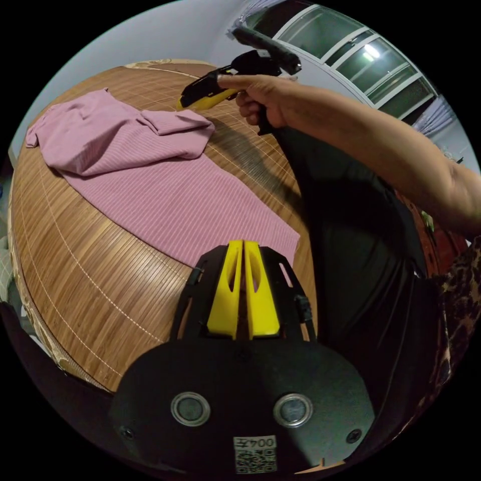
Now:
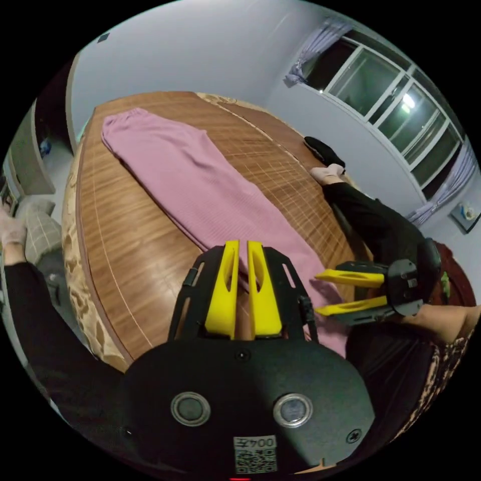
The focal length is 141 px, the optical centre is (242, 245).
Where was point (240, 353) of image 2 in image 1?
on the gripper
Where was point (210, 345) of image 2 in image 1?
on the gripper
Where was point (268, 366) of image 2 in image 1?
on the gripper
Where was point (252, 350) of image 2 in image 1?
on the gripper
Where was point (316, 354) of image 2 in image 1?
on the gripper
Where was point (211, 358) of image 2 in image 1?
on the gripper
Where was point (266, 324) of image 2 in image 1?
on the gripper
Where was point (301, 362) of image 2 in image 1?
on the gripper
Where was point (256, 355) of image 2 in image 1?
on the gripper
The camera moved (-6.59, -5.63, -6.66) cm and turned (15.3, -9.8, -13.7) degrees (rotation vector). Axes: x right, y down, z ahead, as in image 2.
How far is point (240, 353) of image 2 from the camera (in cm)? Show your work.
In image 1: it moves with the camera, so can't triangulate
Depth by eye ≈ 4.8 cm
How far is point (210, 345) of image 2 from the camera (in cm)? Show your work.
In image 1: it moves with the camera, so can't triangulate
Depth by eye ≈ 4.9 cm
